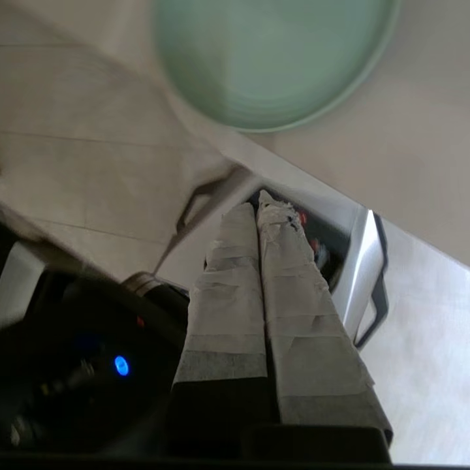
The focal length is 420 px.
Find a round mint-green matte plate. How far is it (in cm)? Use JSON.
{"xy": [267, 59], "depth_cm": 33.7}
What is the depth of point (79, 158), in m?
1.664
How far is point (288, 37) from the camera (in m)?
0.328
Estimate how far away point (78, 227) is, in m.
1.746
